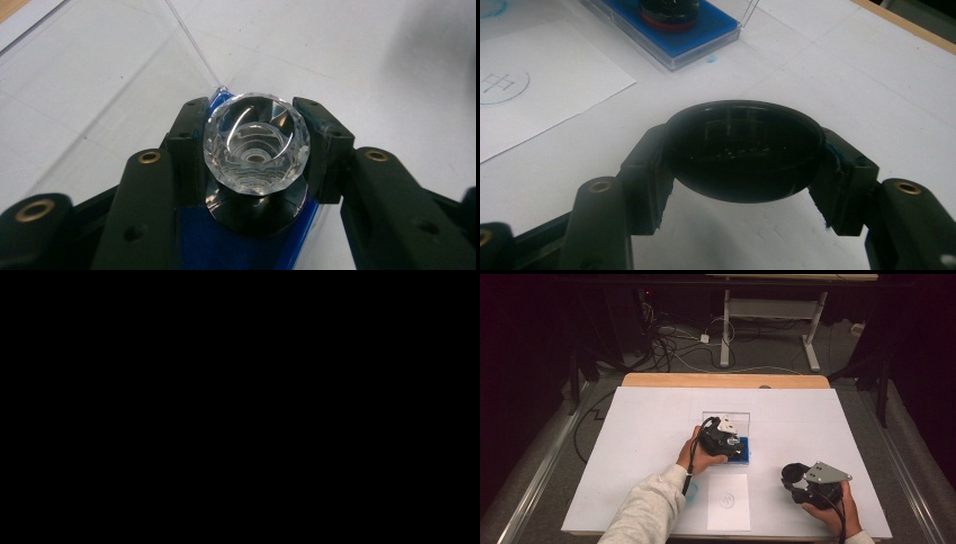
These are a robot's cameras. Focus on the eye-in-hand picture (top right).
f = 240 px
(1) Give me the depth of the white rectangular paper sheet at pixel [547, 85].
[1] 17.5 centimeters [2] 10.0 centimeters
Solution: 1
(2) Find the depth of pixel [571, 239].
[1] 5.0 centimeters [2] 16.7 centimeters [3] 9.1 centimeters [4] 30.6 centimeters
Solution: 1
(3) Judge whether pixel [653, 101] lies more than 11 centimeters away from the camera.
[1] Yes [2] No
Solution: 1
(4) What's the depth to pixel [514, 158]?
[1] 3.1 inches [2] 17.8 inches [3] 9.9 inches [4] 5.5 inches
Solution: 4
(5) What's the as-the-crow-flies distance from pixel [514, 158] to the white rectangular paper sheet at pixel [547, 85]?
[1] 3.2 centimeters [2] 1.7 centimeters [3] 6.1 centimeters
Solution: 3
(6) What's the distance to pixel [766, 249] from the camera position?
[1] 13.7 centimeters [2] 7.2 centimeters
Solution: 1
